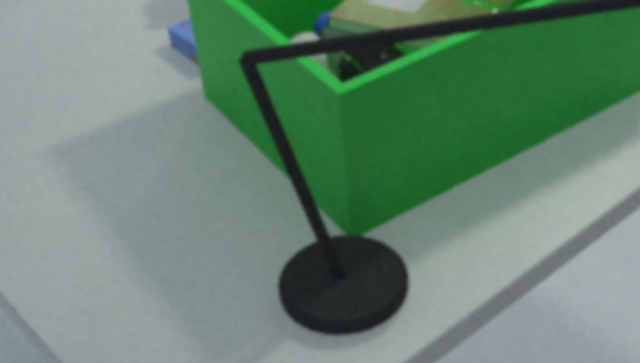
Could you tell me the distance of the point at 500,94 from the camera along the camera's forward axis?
106.9cm

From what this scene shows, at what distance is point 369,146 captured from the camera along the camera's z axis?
1.005m

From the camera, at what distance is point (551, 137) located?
3.775 feet

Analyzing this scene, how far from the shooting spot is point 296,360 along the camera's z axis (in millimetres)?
951

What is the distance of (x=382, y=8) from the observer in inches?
44.05

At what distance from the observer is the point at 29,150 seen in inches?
47.66

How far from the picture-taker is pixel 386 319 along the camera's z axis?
38.06 inches

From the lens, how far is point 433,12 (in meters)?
1.115

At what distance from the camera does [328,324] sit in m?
0.958
